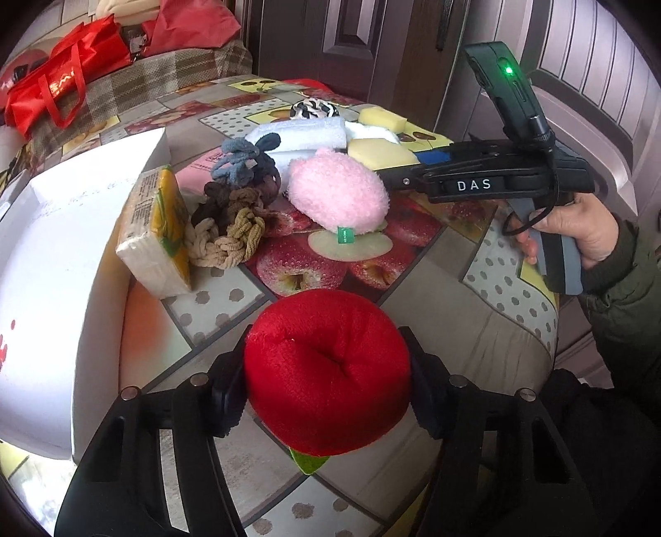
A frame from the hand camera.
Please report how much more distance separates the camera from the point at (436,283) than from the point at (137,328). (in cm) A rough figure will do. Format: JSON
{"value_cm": 5}

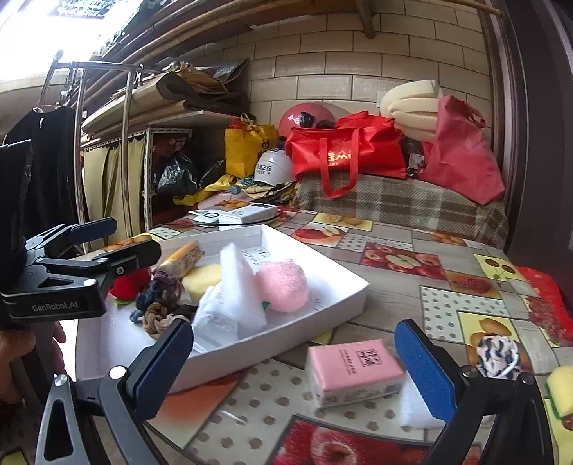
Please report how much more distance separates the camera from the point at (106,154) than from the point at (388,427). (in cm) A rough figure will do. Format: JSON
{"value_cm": 103}

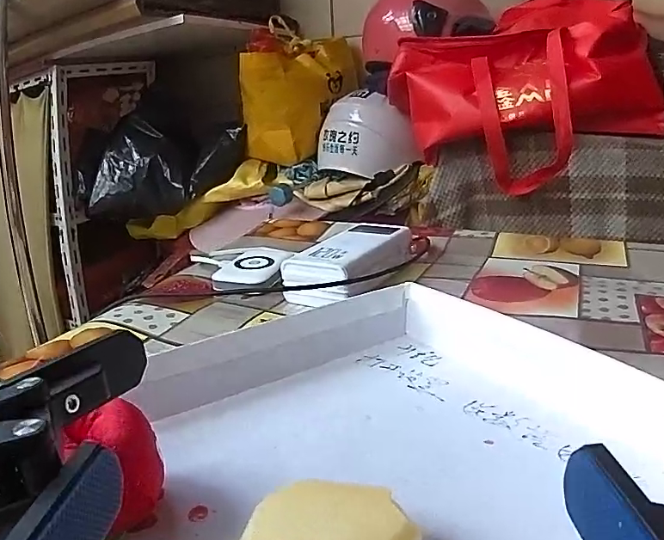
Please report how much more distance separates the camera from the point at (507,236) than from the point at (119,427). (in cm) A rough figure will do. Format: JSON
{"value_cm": 42}

